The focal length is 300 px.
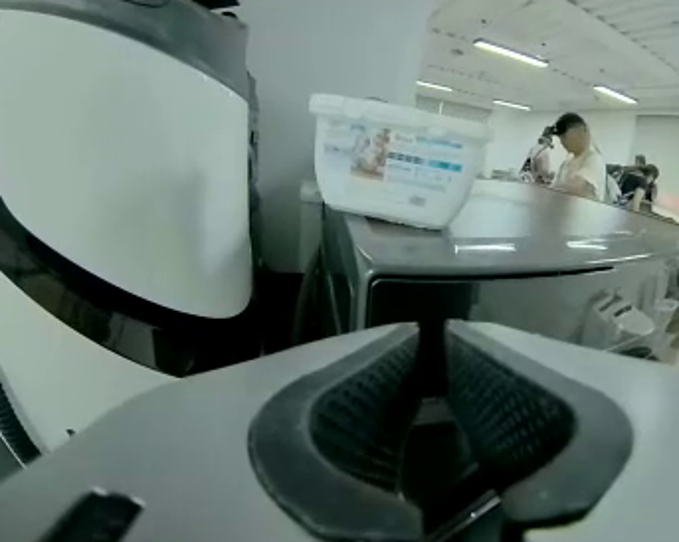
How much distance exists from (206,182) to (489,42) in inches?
164.15

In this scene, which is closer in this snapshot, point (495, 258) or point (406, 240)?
point (495, 258)

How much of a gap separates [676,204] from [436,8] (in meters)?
5.64

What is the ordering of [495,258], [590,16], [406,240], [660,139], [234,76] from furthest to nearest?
[660,139]
[590,16]
[234,76]
[406,240]
[495,258]

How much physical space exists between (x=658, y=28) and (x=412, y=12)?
2978 millimetres

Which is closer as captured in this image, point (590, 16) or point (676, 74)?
point (590, 16)

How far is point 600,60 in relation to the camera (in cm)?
230.9

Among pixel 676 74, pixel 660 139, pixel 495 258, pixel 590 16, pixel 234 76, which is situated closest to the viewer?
pixel 495 258

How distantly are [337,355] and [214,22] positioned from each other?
39.2cm

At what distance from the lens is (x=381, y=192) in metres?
0.24

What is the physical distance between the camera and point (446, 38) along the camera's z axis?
3.02m

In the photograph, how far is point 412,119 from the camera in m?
0.20

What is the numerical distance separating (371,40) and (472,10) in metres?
2.28

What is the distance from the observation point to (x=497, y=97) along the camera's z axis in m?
3.79

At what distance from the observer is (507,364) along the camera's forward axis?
3.13 inches

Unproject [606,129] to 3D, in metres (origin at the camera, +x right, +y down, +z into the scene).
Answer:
(4.919, -2.444, 3.638)

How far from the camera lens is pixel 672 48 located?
53.27 inches

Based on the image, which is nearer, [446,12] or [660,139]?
[446,12]

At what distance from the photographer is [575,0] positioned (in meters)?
1.42

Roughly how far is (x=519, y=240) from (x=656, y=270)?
0.15 metres

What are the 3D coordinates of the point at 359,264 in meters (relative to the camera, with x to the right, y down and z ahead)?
(0.012, -0.004, 0.188)

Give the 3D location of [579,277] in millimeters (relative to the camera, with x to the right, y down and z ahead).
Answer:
(177, 16, 182)

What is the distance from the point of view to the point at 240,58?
1.134ft
